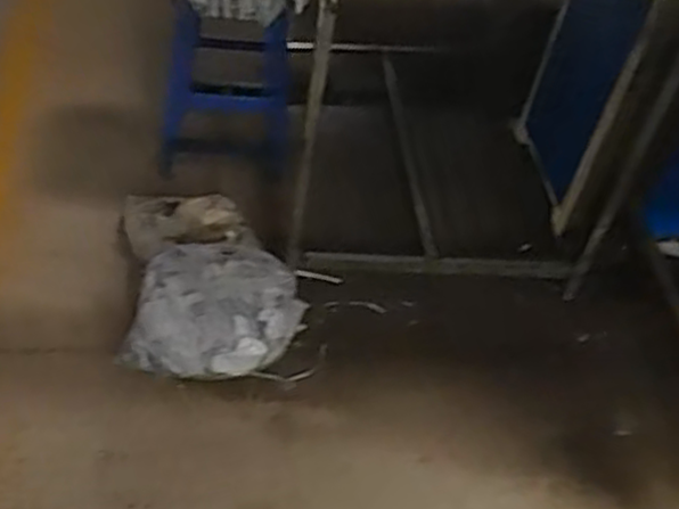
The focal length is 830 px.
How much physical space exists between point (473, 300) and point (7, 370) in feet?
3.651

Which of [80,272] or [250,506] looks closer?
[250,506]

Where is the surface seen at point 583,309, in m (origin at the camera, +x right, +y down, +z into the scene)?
(0.571, 0.138, 2.104)

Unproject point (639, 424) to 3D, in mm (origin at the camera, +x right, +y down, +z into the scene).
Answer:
(638, 374, 1904)

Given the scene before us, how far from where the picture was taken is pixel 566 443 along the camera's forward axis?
185.7 centimetres

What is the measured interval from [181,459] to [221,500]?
12.1cm

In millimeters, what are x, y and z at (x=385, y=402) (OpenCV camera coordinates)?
(95, 328, 1845)

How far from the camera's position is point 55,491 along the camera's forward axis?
1571 millimetres

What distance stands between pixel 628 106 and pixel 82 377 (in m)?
1.363

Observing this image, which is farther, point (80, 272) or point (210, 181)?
point (210, 181)

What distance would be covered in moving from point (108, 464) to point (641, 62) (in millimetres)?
1419

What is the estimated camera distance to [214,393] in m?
1.786

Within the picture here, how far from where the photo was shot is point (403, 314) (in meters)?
2.032

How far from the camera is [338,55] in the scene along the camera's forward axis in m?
2.736

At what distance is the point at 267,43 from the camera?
2.292 metres

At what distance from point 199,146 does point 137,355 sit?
783 millimetres

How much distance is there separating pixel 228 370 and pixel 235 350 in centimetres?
5.7

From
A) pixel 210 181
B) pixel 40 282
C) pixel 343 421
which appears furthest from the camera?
pixel 210 181

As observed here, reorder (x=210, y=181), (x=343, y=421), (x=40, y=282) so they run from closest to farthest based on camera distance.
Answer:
(x=343, y=421) < (x=40, y=282) < (x=210, y=181)

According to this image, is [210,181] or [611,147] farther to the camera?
[210,181]

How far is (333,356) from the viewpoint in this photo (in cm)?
193.6

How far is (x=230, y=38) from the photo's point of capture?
231.8cm

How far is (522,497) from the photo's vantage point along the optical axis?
1.747 m
